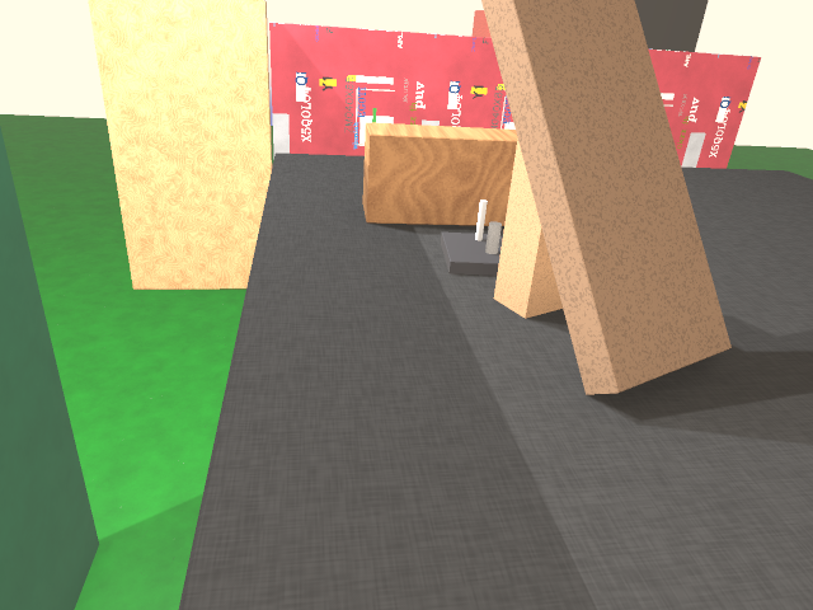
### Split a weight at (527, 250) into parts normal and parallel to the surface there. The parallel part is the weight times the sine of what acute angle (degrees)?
90

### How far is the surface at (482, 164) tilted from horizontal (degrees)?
90

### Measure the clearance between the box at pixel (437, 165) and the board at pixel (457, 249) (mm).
47

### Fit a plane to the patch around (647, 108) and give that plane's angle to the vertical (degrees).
34

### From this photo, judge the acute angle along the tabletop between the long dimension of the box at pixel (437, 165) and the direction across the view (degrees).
7

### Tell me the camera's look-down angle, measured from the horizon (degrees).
27

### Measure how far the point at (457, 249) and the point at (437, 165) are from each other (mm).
100

